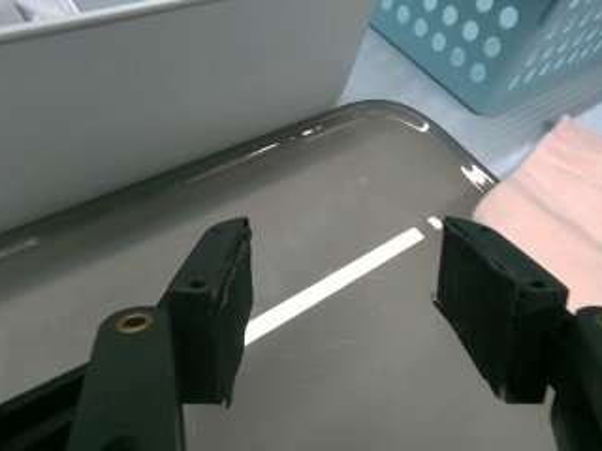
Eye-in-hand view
Looking at the spot at (431, 72) and the shiny metal tray at pixel (328, 188), the camera sits closer to the shiny metal tray at pixel (328, 188).
The spot at (443, 162) has a depth from the camera of 20.2 centimetres.
From the lens, the spot at (506, 299) is about 7.3 centimetres away.
Straight-line distance, the spot at (506, 299) to the shiny metal tray at pixel (328, 188): 11.6 centimetres.
The photo places the spot at (125, 279) at a depth of 14.5 centimetres.
The camera depth at the spot at (315, 365) is 13.8 centimetres.
The spot at (518, 312) lies at roughly 7.0 centimetres from the camera.
